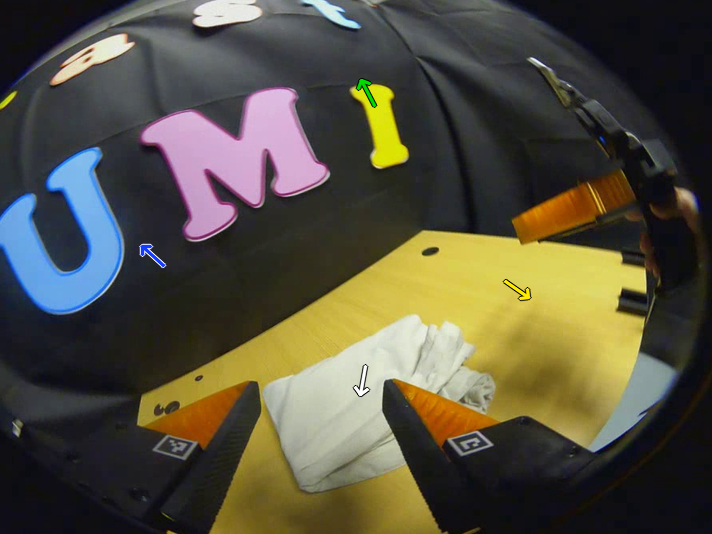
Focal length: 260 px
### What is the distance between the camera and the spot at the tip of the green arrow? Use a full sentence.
Seen from the camera, the spot at the tip of the green arrow lies at a depth of 0.537 m.

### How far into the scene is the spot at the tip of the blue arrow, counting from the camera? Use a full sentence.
Along the camera's viewing axis, the spot at the tip of the blue arrow is 0.331 m out.

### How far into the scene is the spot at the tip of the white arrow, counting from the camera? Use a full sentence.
The picture puts the spot at the tip of the white arrow at a depth of 0.295 m.

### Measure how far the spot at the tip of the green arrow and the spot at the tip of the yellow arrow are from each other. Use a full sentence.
The spot at the tip of the green arrow and the spot at the tip of the yellow arrow sit about 0.728 m from each other.

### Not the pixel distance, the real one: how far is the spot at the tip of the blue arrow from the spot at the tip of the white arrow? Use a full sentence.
The real-world distance between the spot at the tip of the blue arrow and the spot at the tip of the white arrow is approximately 0.444 m.

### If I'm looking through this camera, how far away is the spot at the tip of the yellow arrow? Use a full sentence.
The depth of the spot at the tip of the yellow arrow is 0.413 m.

